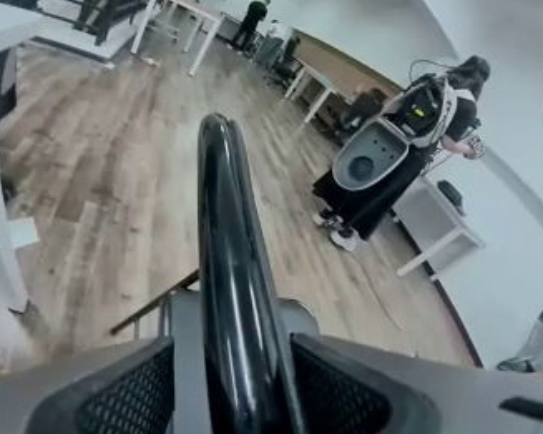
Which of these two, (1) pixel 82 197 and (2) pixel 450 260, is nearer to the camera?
(1) pixel 82 197

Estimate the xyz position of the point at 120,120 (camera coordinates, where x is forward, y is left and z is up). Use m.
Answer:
(1.314, 0.921, 0.606)

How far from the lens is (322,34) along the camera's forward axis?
4.69 metres

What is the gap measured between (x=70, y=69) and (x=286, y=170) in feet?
6.43

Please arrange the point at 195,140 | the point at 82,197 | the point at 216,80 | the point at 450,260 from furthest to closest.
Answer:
the point at 216,80
the point at 450,260
the point at 195,140
the point at 82,197

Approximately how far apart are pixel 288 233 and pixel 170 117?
47.25 inches

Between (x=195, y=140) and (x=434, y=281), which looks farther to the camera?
(x=434, y=281)

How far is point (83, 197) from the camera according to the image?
85.8 centimetres

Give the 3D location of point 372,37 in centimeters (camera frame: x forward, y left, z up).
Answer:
(373.8, -185.0, 309.2)

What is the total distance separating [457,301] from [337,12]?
5562 millimetres

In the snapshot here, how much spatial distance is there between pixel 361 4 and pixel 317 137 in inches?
122.46

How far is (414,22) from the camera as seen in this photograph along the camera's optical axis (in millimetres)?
3113

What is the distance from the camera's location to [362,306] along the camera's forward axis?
1536mm

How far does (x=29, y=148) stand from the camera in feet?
2.62

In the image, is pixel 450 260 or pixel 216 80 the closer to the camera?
pixel 450 260

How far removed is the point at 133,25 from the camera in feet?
8.29

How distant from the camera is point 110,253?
798mm

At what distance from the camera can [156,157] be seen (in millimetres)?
1299

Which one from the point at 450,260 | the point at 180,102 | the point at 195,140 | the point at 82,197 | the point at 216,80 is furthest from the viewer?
the point at 216,80

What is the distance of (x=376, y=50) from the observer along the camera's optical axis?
368.4 centimetres

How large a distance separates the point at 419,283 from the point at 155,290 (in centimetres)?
249.9

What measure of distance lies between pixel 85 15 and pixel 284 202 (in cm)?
253.9

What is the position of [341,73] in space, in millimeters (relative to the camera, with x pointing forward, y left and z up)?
(4281, -1353, 2639)
